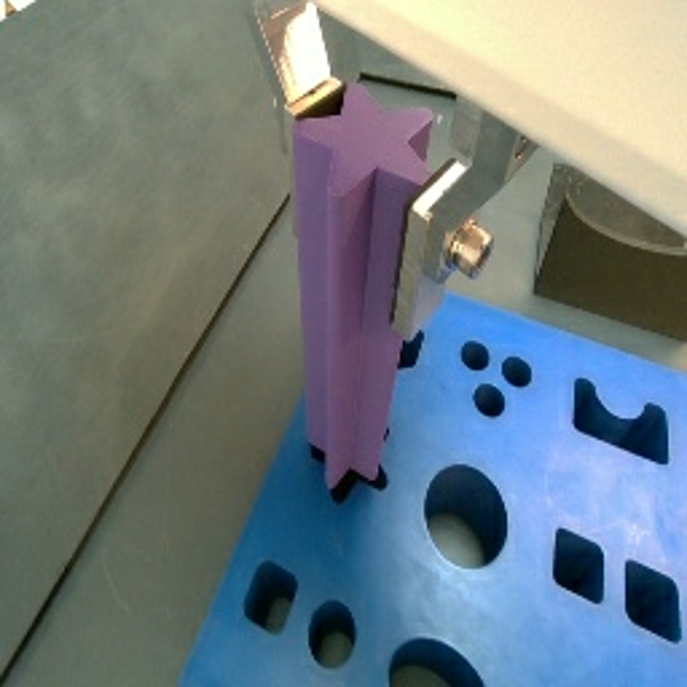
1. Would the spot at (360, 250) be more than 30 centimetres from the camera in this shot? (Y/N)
N
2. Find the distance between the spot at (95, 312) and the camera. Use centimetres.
29.5 centimetres
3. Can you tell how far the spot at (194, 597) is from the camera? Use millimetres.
258 millimetres
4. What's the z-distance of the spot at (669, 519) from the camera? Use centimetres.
21.9 centimetres
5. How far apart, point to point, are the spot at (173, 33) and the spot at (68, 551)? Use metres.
0.328 metres
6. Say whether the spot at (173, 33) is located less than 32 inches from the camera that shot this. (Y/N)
Y
